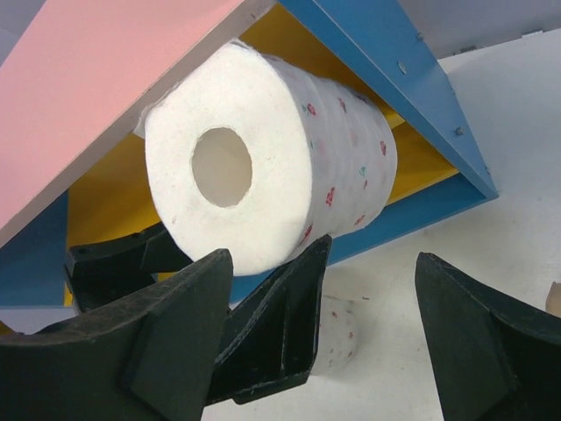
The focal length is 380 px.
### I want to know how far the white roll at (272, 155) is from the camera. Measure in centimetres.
about 16.8 cm

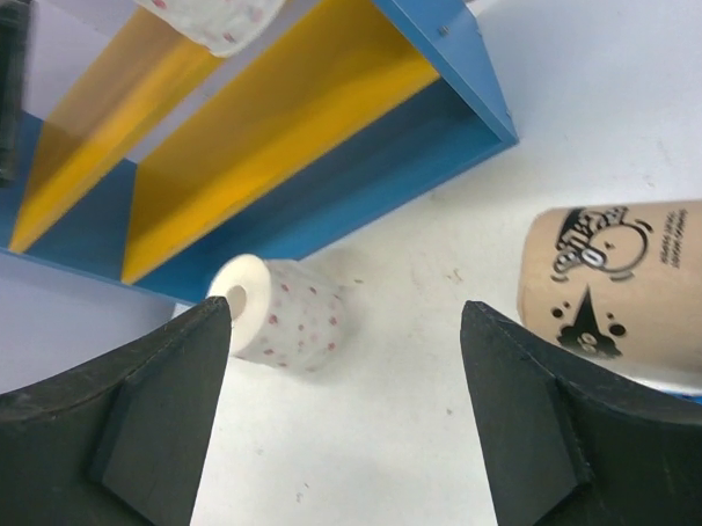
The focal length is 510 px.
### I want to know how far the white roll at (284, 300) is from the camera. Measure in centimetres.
about 50.5 cm

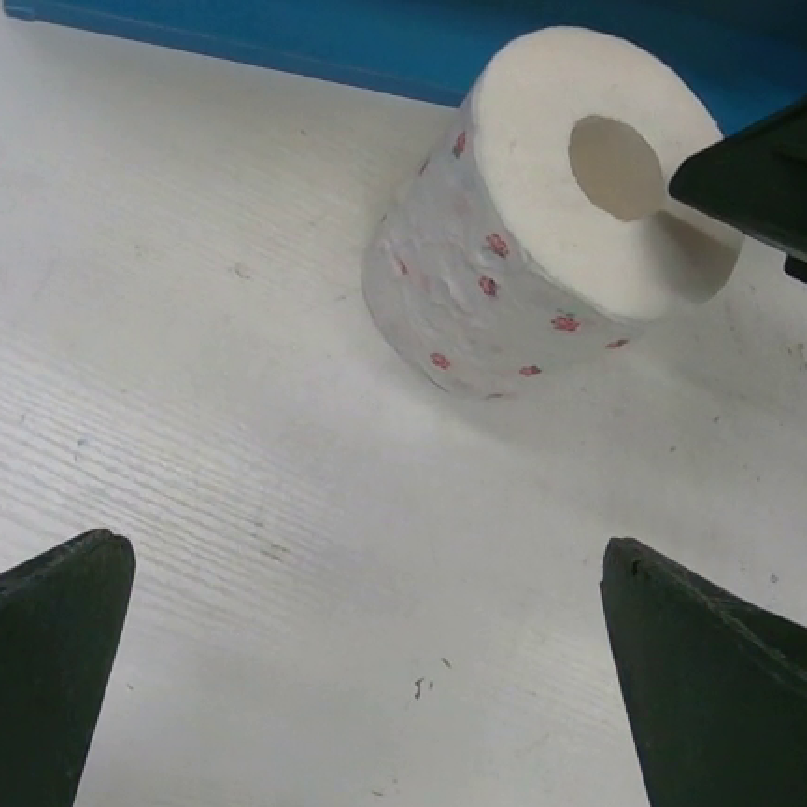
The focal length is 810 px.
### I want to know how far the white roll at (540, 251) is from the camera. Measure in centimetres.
about 26.1 cm

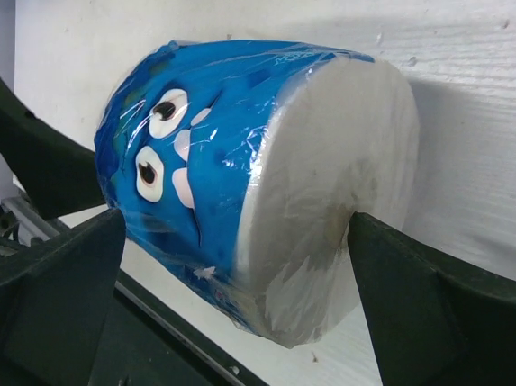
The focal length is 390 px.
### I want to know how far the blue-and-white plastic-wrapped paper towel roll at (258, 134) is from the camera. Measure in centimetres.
about 10.8 cm

